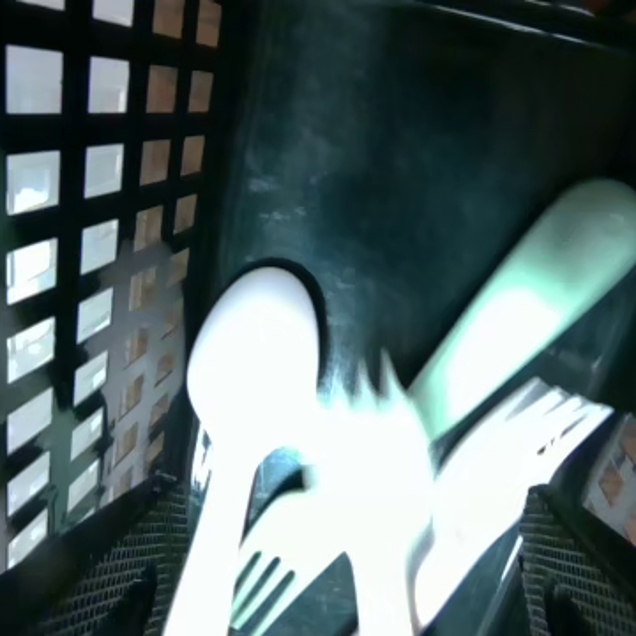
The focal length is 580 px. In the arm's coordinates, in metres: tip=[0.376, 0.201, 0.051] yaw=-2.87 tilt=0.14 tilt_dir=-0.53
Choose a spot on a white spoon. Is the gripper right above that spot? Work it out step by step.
White spoon: pixel (255, 355)
Where the gripper would land: (373, 378)
Offset right in the image ≈ -0.029 m
Offset up in the image ≈ 0.007 m
Image right, in the arm's axes = (cos(yaw), sin(yaw)) = (cos(-2.87), sin(-2.87)) = (-0.963, -0.268)
Image up, in the arm's axes = (-sin(yaw), cos(yaw)) = (0.268, -0.963)
Move = offset right · image right + offset up · image up = -0.029 · (-0.963, -0.268) + 0.007 · (0.268, -0.963) = (0.030, 0.001) m
Target = tip + move = (0.376, 0.201) + (0.030, 0.001) = (0.406, 0.202) m
Distance to move = √(0.030² + 0.001²) = 0.030 m
Lined up (within 0.02 m)? 0.030 ≥ 0.02, so no
